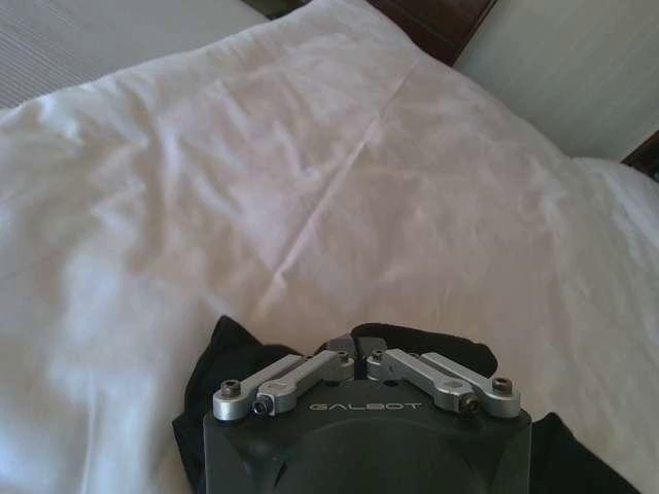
Prompt: Depth estimate for the surface at (551, 294), please.
Response: 59.0 centimeters

Prompt: For this photo, is the surface at (6, 360) or the surface at (39, 156) closer to the camera?
Response: the surface at (6, 360)

Prompt: Could you estimate how far the surface at (459, 260) is from the camera?
Response: 52.7 centimeters

Prompt: how far away is the surface at (179, 43) from the camera in this shot
Response: 91.0 centimeters

